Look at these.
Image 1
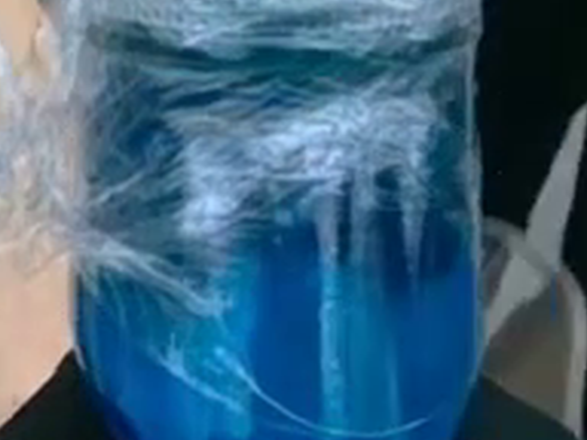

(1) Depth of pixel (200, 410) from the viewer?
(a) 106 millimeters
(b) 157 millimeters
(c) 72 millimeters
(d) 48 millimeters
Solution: (c)
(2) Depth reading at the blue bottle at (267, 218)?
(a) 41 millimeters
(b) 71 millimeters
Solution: (b)
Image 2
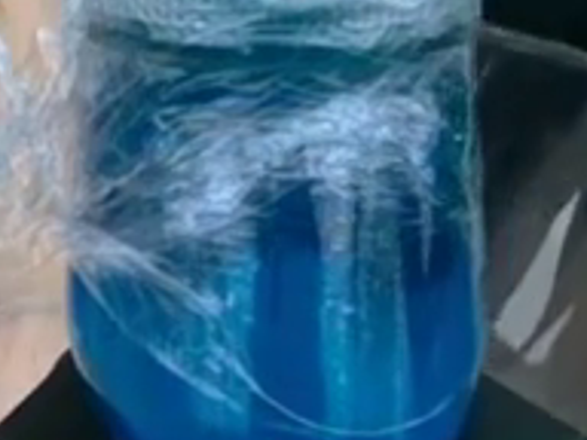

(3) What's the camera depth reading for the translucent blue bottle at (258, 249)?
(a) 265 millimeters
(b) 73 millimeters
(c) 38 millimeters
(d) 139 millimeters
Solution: (b)
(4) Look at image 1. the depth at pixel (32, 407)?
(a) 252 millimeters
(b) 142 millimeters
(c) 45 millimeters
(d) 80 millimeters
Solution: (d)
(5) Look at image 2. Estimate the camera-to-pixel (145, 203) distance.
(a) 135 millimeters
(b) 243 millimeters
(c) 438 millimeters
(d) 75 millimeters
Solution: (d)
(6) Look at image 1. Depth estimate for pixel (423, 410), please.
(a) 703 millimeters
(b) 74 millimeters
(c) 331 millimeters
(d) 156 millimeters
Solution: (b)
